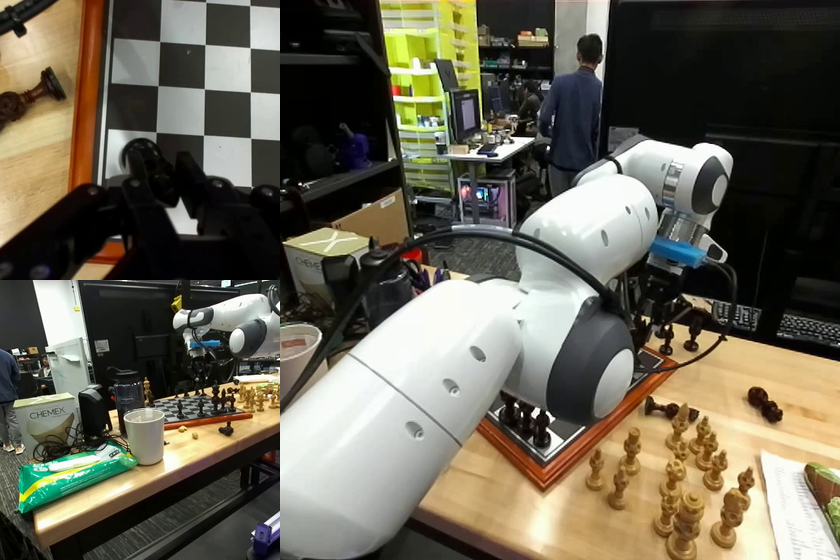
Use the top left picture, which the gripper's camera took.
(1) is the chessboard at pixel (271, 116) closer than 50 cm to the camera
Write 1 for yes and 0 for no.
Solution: 1
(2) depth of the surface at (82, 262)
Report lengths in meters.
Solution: 0.108
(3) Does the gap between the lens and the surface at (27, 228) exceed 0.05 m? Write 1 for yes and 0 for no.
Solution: 1
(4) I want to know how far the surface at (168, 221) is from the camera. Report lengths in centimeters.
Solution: 9.5
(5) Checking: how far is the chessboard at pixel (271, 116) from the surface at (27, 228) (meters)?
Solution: 0.225
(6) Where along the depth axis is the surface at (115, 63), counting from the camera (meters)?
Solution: 0.242
